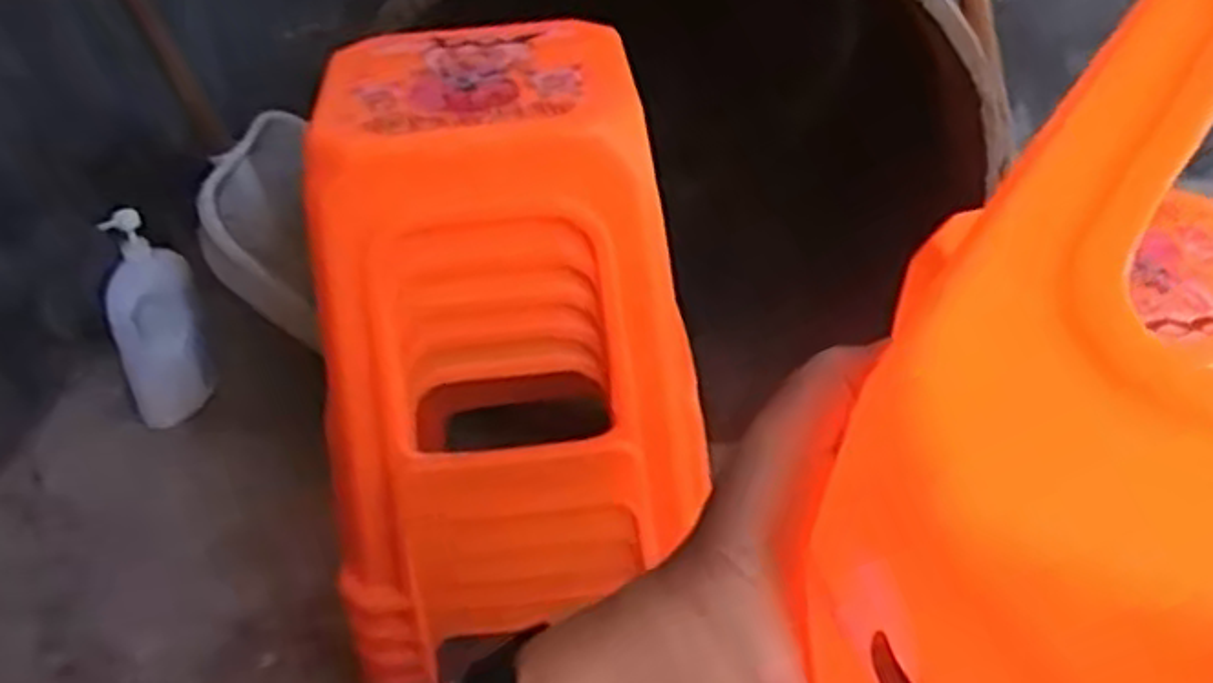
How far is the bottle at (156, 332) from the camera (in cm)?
140.1
